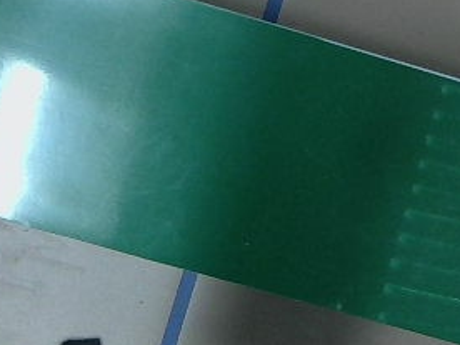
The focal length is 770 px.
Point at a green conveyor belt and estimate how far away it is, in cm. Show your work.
Position in the image: (14, 84)
Endpoints: (290, 295), (355, 50)
Apparent span = sqrt((355 - 290)**2 + (295 - 50)**2) = 253 px
Actual span ~ 14.4 cm
Depth = focal length * actual span / apparent span = 770 * 14.4 / 253 = 43.8 cm
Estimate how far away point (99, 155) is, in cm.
43.2
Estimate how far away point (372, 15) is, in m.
0.515
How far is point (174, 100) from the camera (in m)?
0.434
